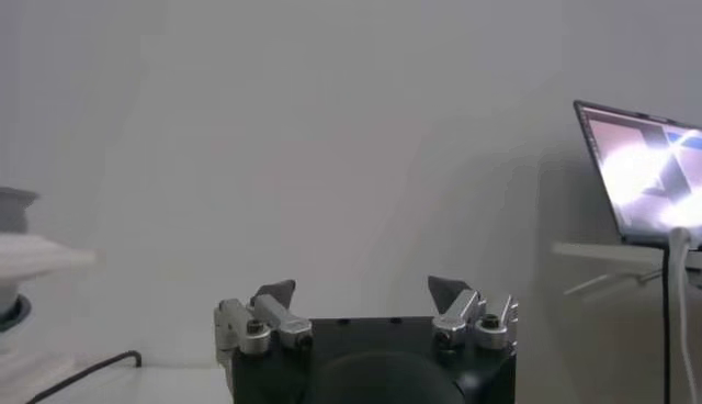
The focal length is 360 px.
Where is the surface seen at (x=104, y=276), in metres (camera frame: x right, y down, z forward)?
(-0.350, 0.095, 0.505)

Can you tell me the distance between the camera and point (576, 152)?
701 mm

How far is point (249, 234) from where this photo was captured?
0.552m

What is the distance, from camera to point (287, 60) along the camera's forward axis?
0.572 meters

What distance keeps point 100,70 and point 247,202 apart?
275 mm

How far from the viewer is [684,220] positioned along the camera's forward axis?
0.582 meters

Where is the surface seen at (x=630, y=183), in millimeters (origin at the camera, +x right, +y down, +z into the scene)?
(447, -40, 578)

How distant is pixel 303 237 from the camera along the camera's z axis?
1.872 feet

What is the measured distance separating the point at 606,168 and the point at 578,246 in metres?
0.149

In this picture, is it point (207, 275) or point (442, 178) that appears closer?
point (207, 275)

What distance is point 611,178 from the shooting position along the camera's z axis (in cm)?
56.9

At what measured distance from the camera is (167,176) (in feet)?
1.733

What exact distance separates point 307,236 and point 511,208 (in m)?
0.375

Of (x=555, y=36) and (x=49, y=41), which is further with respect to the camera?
(x=555, y=36)

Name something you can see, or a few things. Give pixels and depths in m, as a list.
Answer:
- laptop [642, 170]: 0.599 m

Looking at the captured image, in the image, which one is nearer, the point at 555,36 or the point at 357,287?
the point at 357,287

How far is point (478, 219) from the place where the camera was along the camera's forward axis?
0.644m

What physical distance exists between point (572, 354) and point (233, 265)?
0.633 metres
